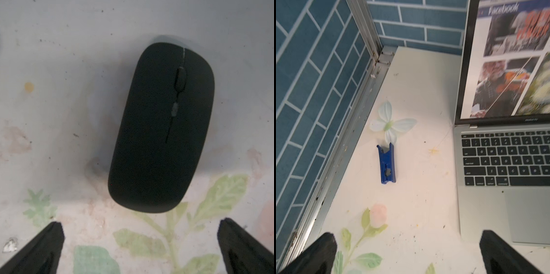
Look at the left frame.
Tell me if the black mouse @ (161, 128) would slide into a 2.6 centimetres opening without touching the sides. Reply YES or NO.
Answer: NO
